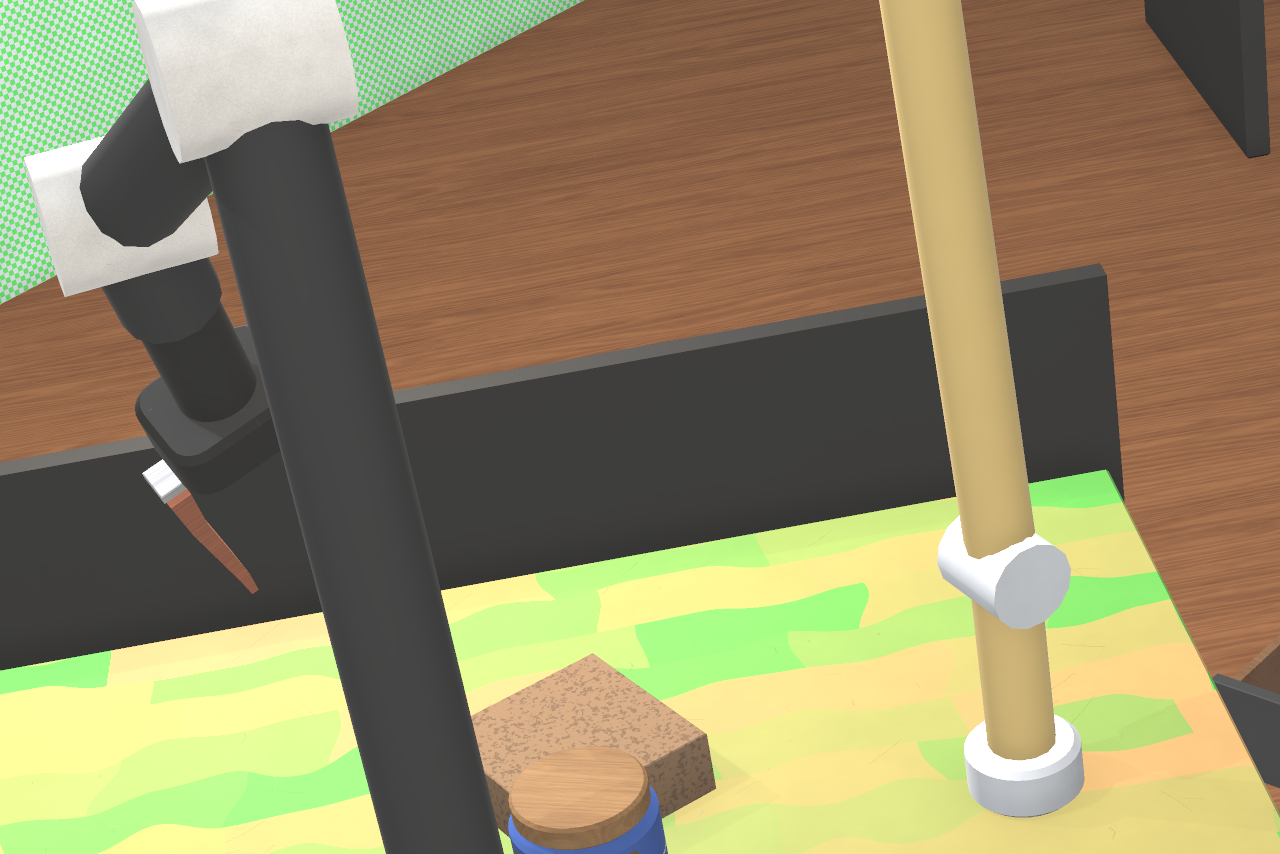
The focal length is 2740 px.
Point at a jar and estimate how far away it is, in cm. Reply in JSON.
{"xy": [585, 805], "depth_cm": 150.3}
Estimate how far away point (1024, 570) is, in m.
1.584
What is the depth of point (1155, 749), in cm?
170.6
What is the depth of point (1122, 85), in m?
4.149
